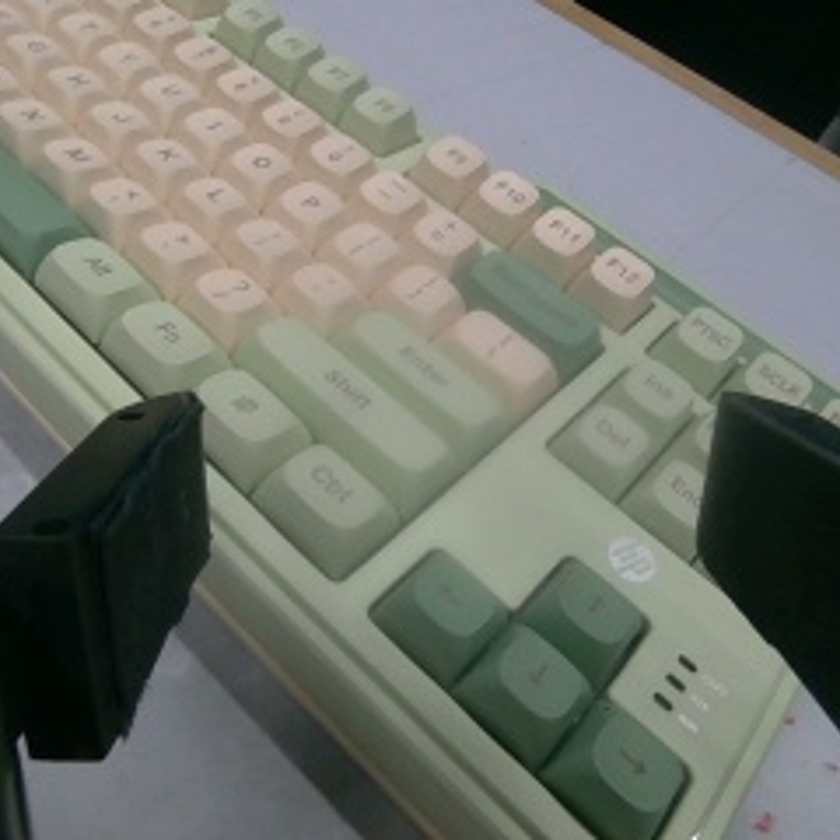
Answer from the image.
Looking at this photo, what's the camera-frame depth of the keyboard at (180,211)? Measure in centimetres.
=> 18.3
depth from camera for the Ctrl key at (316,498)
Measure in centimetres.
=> 13.7
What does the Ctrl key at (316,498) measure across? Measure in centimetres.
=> 2.2
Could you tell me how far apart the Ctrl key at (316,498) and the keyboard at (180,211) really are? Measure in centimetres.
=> 8.7
